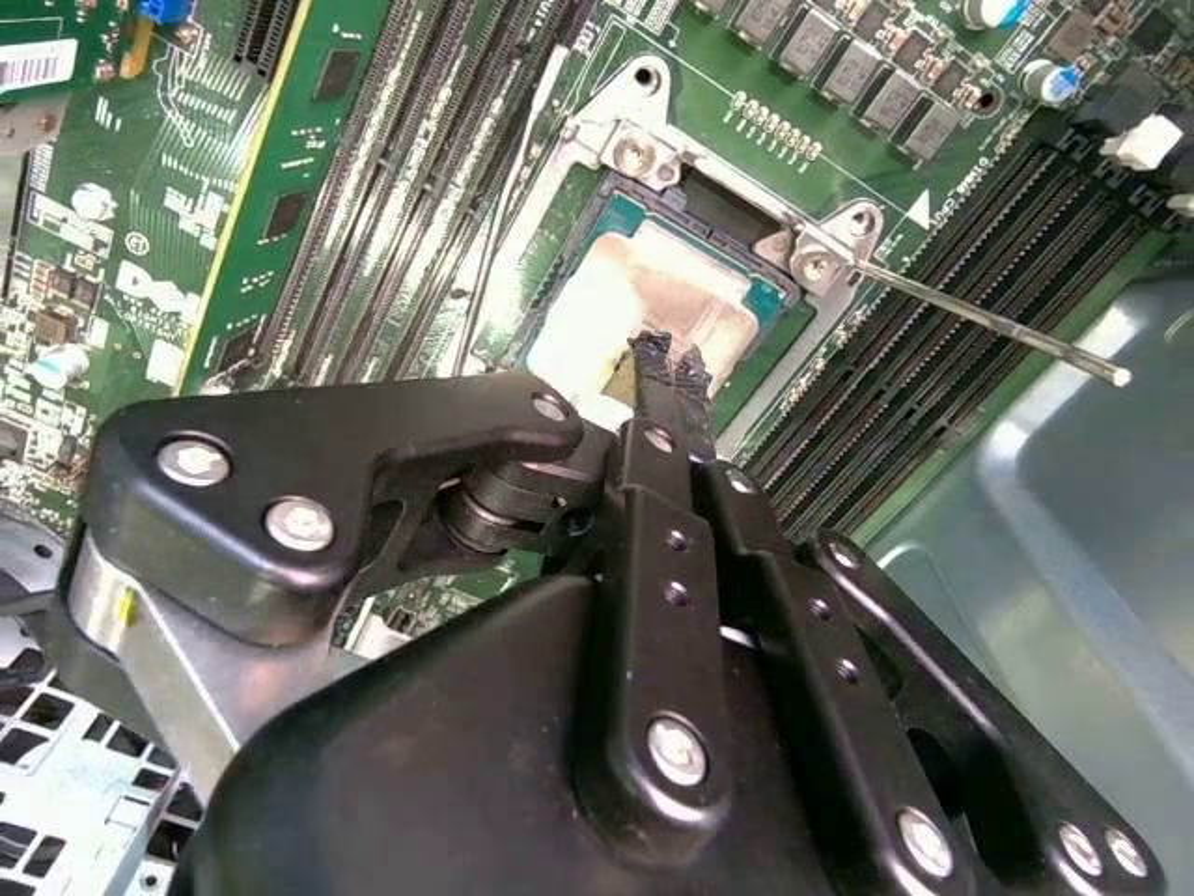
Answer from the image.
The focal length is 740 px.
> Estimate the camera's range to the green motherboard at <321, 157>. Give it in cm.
15
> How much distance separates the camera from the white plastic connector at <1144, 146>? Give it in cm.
14
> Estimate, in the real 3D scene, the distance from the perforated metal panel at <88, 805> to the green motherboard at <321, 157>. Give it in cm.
21
